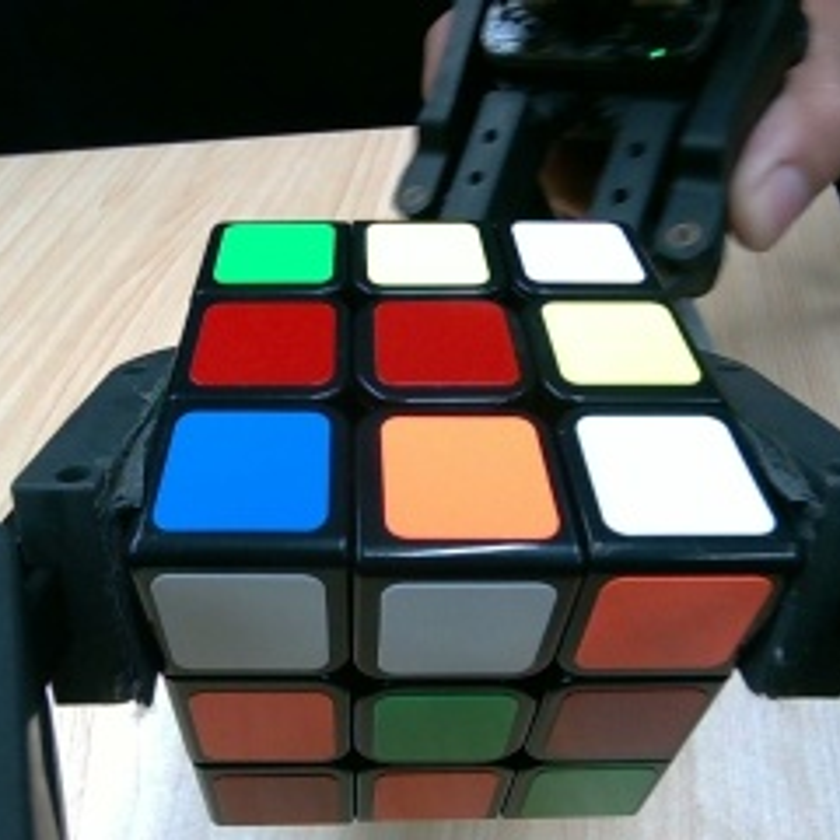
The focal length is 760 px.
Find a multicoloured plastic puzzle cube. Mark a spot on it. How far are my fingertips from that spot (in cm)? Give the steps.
Where the fingertips would meet: pixel (443, 463), depth: about 11.2 cm
Multicoloured plastic puzzle cube: pixel (463, 558), depth: about 6.7 cm
Forward = object depth - fingertip depth = 6.7 - 11.2 = -4.5 cm
Right of the fingertips: about -0.3 cm
Down from the fingertips: about 0.6 cm
Total distance = sqrt(forward^2 + right^2 + down^2) = sqrt((-4.5)^2 + (-0.3)^2 + 0.6^2) = 4.5 cm
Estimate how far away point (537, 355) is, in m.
0.083
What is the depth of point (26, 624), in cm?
6.2
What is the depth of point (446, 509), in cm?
6.9
